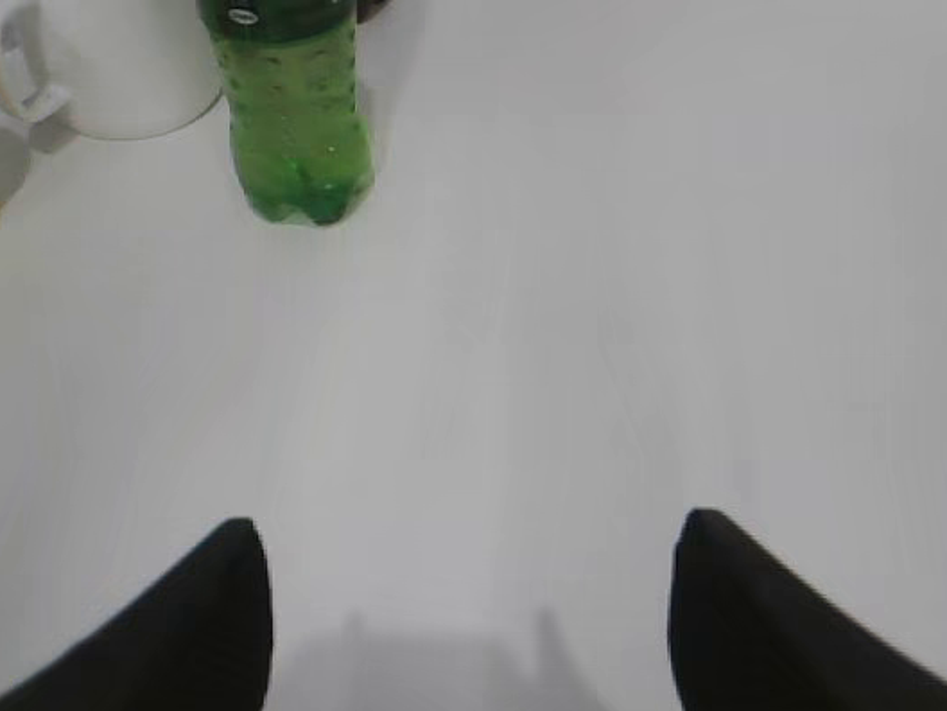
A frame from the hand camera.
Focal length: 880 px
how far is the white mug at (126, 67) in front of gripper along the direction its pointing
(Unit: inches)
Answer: Along the tool axis, the white mug at (126, 67) sits beyond the tool tip by 12.6 inches.
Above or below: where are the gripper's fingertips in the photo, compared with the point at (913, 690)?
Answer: The gripper's fingertips appear above the point at (913, 690) in the photo.
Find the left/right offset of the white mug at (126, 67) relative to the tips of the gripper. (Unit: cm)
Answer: With respect to the gripper tips, the lateral displacement of the white mug at (126, 67) is 14.8 centimetres left.
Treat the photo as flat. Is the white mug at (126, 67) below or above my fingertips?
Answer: In the photo, the white mug at (126, 67) is above the fingertips.
